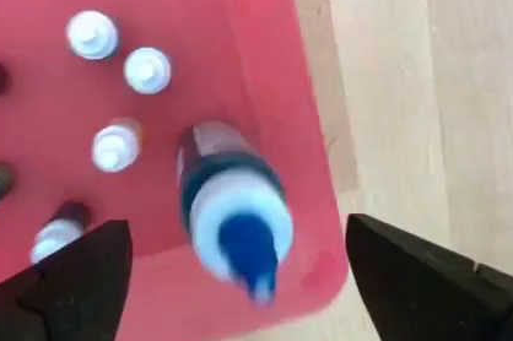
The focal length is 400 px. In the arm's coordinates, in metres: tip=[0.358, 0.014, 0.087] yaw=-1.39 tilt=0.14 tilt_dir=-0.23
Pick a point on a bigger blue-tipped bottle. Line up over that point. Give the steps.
Bigger blue-tipped bottle: at (232, 215)
Spot straight below the gripper: (241, 228)
Error right in the picture: about -0.003 m
Error up in the picture: about 0.005 m
Picture right, in the arm's axes = (cos(yaw), sin(yaw)) = (cos(-1.39), sin(-1.39)) = (0.180, -0.984)
Picture up, in the arm's axes = (-sin(yaw), cos(yaw)) = (0.984, 0.180)
Move = error right * picture right + error up * picture up = -0.003 * (0.180, -0.984) + 0.005 * (0.984, 0.180) = (0.004, 0.004) m
Goal = tip + move = (0.358, 0.014) + (0.004, 0.004) = (0.362, 0.018) m
Distance to move = sqrt(0.004^2 + 0.004^2) = 0.006 m
Lined up to begin with (within 0.02 m)? 0.006 < 0.02, so yes
